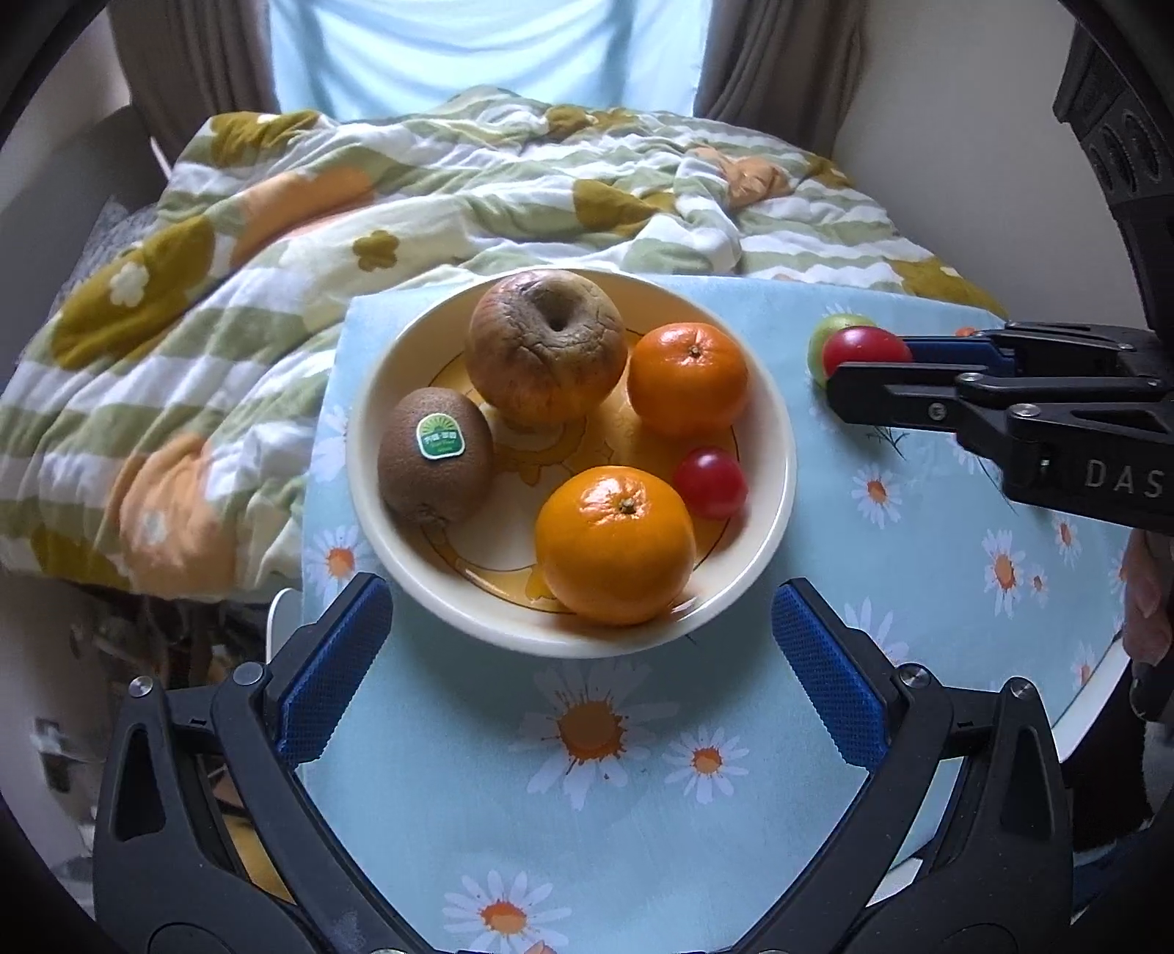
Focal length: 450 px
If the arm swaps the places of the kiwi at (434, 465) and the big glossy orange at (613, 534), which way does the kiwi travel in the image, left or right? Right
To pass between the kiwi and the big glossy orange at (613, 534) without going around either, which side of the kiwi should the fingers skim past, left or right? Right
